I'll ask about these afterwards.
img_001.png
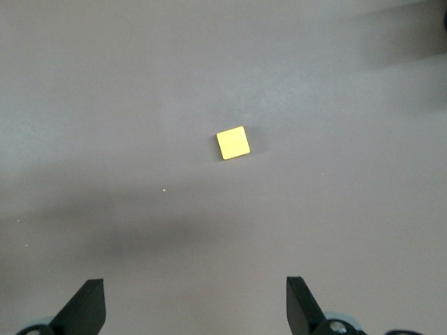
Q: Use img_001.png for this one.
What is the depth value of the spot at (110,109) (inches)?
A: 23.4
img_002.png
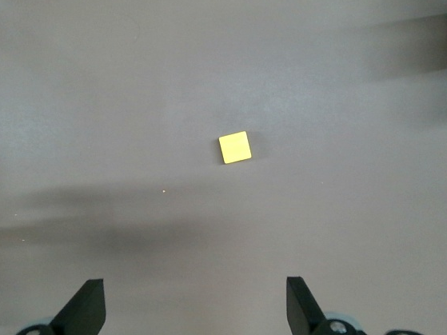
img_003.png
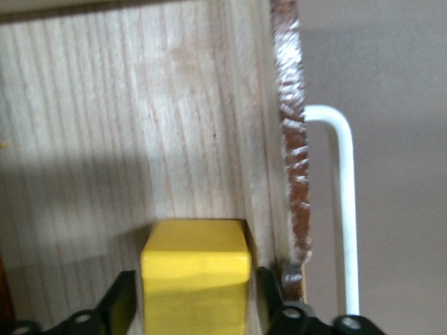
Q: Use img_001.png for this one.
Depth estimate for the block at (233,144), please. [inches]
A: 22.2
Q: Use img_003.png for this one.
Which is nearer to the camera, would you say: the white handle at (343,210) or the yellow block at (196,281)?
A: yellow block
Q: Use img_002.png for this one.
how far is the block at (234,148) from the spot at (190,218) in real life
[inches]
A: 6.7
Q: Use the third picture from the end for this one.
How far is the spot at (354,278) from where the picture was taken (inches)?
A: 24.6
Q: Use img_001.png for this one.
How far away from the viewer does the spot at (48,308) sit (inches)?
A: 25.2
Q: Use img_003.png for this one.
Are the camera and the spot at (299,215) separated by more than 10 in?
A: no
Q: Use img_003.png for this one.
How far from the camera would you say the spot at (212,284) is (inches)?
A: 5.5
